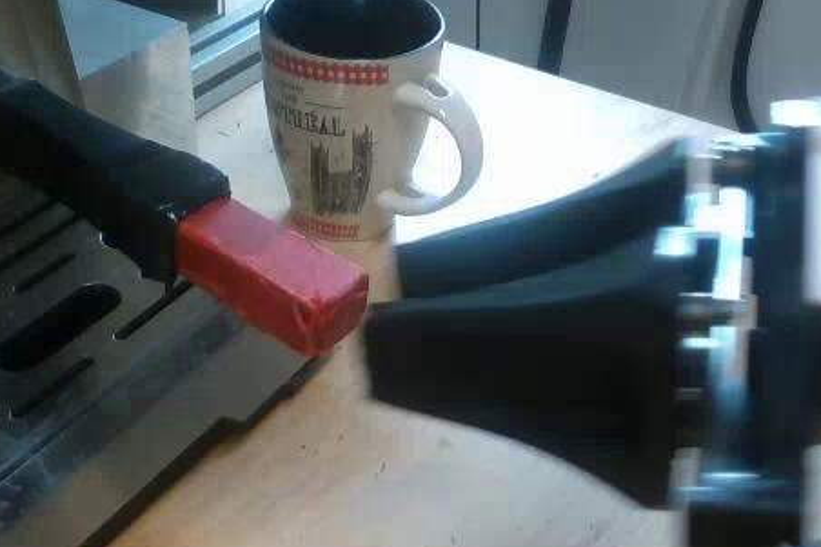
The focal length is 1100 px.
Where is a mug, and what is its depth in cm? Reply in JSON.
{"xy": [373, 117], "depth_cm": 48.2}
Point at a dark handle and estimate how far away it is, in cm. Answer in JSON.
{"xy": [129, 184], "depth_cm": 28.6}
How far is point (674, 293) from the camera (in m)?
0.201
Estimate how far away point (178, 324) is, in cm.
39.6
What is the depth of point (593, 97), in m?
0.652
